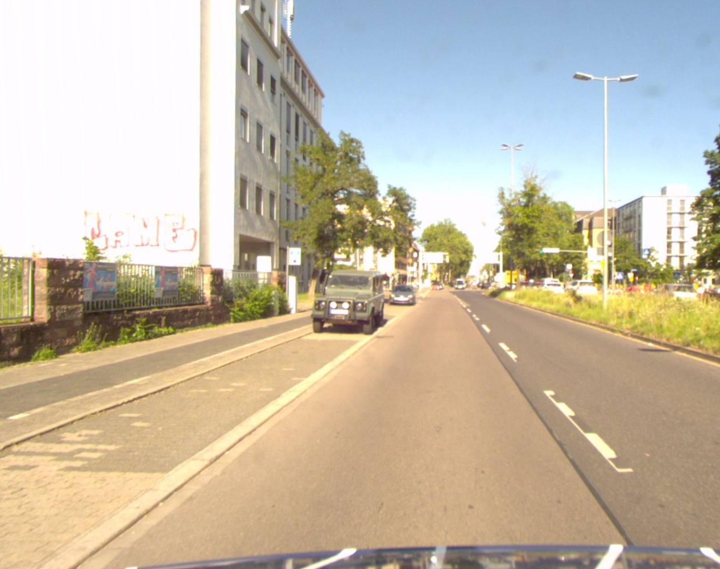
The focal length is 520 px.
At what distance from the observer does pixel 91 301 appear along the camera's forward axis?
12.1 m

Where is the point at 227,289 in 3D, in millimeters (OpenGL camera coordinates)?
(-4386, -189, -19080)

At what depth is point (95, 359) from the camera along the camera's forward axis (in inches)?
446

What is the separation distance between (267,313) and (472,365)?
12.7 metres

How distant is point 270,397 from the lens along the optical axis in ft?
26.5

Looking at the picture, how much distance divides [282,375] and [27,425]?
4010mm

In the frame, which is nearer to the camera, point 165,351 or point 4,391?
point 4,391

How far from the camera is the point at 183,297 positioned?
1604 cm

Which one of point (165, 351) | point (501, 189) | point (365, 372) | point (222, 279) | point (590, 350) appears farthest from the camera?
point (501, 189)

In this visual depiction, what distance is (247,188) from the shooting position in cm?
2910

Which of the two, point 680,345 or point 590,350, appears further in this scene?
point 590,350

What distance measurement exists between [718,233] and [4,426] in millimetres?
51716

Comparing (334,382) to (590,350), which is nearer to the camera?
(334,382)

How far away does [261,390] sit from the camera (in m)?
8.54

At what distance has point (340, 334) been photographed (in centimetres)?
1660

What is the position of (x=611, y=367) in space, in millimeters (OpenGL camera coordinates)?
(4779, -1556, -9116)

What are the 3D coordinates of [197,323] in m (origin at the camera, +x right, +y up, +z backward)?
(-4.60, -1.16, -16.33)

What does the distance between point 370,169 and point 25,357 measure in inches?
958

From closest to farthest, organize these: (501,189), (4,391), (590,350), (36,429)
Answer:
(36,429) < (4,391) < (590,350) < (501,189)

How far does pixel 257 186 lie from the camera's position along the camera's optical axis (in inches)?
1193

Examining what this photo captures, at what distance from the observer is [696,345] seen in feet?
31.6

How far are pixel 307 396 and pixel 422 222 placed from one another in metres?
25.9

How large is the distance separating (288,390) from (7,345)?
482 centimetres
